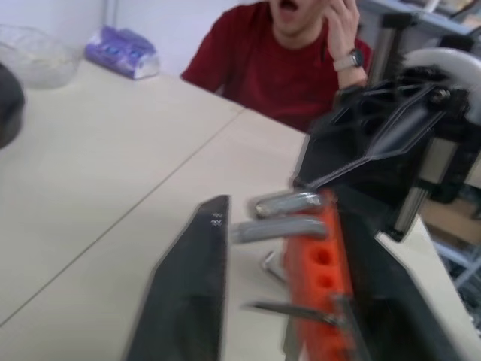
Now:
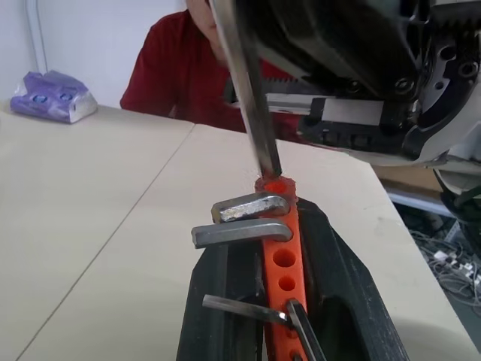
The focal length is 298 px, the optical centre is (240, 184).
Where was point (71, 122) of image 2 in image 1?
[135, 78]
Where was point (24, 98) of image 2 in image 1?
[98, 47]
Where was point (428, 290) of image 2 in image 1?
[450, 302]
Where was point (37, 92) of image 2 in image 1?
[110, 44]
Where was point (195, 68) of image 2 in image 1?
[255, 55]
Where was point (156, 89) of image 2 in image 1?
[213, 69]
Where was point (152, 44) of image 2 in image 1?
[220, 25]
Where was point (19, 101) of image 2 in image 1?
[92, 49]
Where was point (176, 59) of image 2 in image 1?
[239, 44]
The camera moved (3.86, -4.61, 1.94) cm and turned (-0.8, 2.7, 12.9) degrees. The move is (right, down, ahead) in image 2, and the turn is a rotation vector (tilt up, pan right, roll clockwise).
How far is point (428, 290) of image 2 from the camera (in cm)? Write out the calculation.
Match in image 1: (450, 302)
Lens distortion: small
With the camera's turn undone = (450, 302) rotated by (0.8, -2.7, -12.9) degrees = (448, 247)
Shift in y = 247 - 290 = -43 px
Pixels from centre = 247 - 184 = 63 px
Depth = (focal length * move down - pixels from centre * move ahead) / shift = (298 * (-4.61) - 63 * 1.94) / (-43) = (-1373.78 - 122.22) / (-43) = -1496 / (-43) = 34.8 cm
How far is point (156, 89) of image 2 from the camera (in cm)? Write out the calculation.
Match in image 1: (213, 69)
Lens distortion: small
With the camera's turn undone = (213, 69) rotated by (0.8, -2.7, -12.9) degrees = (173, 74)
Shift in x = 173 - 156 = 17 px
Pixels from centre = 173 - 240 = -67 px
Depth = (focal length * move right - pixels from centre * move ahead) / shift = (298 * 3.86 - (-67) * 1.94) / 17 = (1150.28 - (-129.98)) / 17 = 1280.26 / 17 = 75.3 cm
